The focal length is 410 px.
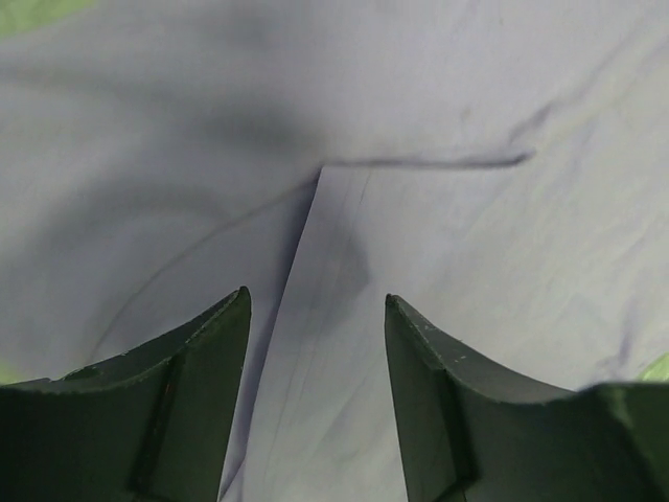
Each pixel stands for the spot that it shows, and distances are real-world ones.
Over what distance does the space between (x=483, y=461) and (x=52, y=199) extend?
148 mm

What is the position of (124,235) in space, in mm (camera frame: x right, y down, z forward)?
(-75, -6, 147)

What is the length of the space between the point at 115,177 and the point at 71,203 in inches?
0.67

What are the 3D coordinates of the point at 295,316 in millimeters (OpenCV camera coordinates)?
(-17, 28, 181)

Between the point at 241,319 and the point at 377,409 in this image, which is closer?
the point at 241,319

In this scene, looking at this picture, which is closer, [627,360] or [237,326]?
[237,326]

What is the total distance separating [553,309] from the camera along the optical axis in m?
0.24

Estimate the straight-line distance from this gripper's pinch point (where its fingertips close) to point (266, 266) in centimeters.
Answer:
3.2

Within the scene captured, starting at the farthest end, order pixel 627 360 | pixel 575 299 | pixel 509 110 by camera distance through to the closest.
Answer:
pixel 627 360
pixel 575 299
pixel 509 110

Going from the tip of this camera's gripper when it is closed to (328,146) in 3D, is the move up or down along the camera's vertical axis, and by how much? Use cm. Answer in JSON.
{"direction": "up", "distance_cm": 6.0}

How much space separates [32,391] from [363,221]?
145 millimetres

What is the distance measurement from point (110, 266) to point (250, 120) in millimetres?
74

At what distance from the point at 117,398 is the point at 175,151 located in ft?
0.34

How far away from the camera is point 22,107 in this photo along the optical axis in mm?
126

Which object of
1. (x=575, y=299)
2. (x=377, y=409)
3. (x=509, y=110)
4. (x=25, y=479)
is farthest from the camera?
(x=575, y=299)

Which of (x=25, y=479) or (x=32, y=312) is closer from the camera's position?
(x=25, y=479)

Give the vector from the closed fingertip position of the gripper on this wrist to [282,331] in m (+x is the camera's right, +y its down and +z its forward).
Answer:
(-0.016, 0.017, 0.032)

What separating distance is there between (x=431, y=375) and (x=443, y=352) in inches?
0.48

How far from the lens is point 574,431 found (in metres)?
0.04

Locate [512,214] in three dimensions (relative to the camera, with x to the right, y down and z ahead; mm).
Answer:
(91, -20, 207)

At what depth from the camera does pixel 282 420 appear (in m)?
0.20

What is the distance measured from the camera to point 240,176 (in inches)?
6.09

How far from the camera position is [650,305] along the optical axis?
0.902ft

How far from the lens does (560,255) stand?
22.9 centimetres

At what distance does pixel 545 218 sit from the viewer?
0.22 m

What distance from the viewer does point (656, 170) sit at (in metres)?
0.24

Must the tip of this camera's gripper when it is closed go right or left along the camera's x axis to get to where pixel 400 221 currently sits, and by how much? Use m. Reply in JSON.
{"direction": "right", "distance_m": 0.037}
